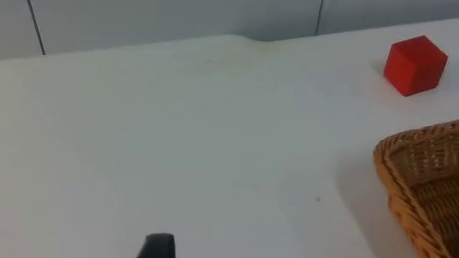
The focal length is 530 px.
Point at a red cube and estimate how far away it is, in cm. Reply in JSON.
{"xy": [414, 65], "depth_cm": 62.8}
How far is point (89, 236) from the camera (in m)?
0.530
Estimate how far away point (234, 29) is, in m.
0.767
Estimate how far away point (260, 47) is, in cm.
74.2
